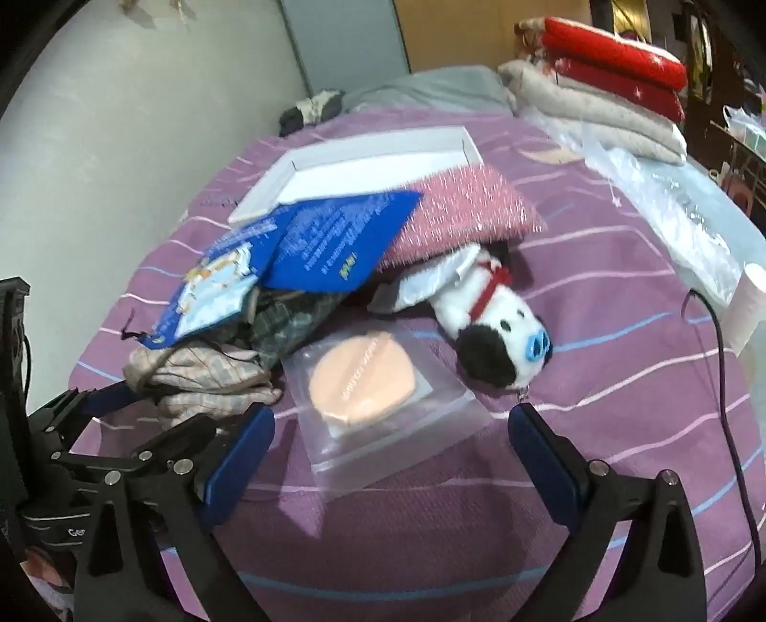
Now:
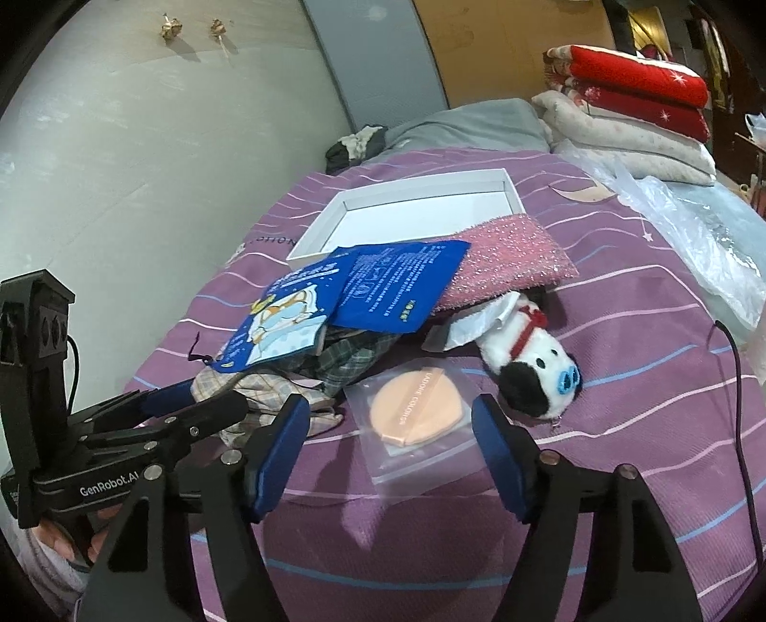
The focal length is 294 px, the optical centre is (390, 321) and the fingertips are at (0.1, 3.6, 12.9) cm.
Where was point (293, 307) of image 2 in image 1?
[224, 269]
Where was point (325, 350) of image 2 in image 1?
[258, 316]
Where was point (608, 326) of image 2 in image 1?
[578, 286]
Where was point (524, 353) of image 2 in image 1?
[486, 314]
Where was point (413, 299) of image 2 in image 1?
[355, 253]
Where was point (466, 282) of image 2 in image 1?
[417, 233]
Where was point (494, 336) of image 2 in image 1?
[451, 294]
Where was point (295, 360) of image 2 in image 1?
[227, 330]
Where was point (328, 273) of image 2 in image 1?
[265, 231]
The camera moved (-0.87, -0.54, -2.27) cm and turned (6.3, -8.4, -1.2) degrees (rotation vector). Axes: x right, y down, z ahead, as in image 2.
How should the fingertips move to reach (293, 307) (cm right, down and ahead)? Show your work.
In image 1: (224, 269)
Lens distortion: too large to triangulate
Depth by eye: about 18.8 cm
Right of the camera: about -6.5 cm
Down from the camera: about -0.9 cm
Offset = (right, down, depth) - fingertips = (-6.5, -0.9, 18.8) - (0.1, 3.6, 12.9) = (-6.6, -4.5, 5.9) cm
Between the fingers? no
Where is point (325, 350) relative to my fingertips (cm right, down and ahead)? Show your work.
In image 1: (258, 316)
Lens distortion: too large to triangulate
Depth by eye: about 17.1 cm
Right of the camera = (x - centre x) * depth / focal length = (325 - 390) * 17.1 / 294 = -3.8 cm
Down from the camera = (y - centre y) * depth / focal length = (350 - 321) * 17.1 / 294 = 1.7 cm
Offset = (right, down, depth) - fingertips = (-3.8, 1.7, 17.1) - (0.1, 3.6, 12.9) = (-3.9, -1.9, 4.2) cm
Between the fingers? no
